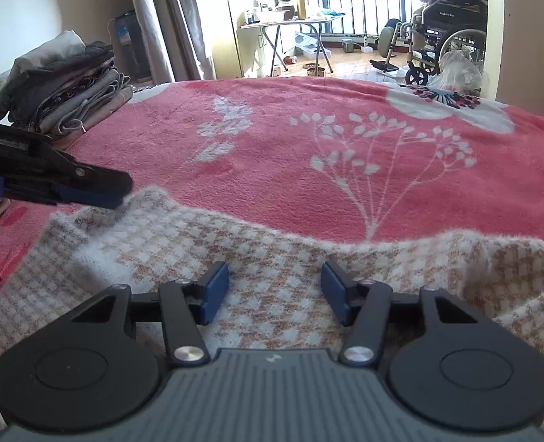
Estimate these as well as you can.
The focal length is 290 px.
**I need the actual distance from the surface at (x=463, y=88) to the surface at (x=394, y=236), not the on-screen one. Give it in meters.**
1.415 meters

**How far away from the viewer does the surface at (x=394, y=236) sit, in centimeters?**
20.0 centimeters

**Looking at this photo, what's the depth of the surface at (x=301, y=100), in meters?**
0.380 meters

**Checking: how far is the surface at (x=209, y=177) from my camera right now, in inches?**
11.1 inches

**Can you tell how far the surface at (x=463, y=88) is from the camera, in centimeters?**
110.0 centimeters

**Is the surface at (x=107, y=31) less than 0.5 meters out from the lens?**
no

